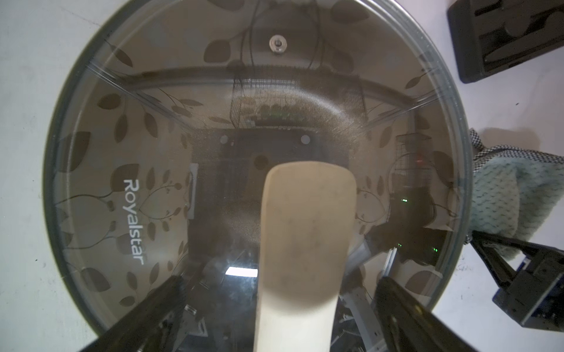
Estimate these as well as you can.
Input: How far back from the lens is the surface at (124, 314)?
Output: 0.140 m
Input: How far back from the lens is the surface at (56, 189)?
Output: 0.126 m
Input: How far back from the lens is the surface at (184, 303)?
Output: 0.098 m
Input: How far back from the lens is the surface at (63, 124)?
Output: 0.122 m
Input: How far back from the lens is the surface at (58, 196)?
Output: 0.127 m
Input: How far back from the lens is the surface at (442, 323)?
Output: 0.068 m
